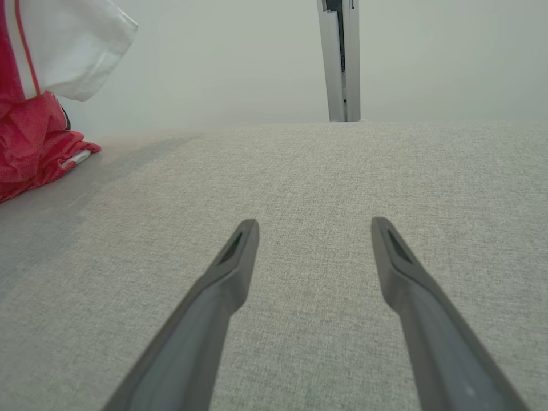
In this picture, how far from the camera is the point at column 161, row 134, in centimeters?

In camera coordinates, the point at column 161, row 134 has a depth of 45.0 centimeters.

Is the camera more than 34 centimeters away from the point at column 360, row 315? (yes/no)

no

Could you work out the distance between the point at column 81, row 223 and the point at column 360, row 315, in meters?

In the real scene, the point at column 81, row 223 and the point at column 360, row 315 are separated by 0.270 meters, point to point.

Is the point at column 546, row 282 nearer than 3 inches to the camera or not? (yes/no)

no

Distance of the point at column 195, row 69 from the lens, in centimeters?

The depth of the point at column 195, row 69 is 72.0 centimeters.

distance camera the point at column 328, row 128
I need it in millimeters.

Measured from the camera, the point at column 328, row 128 is 353 millimeters away.

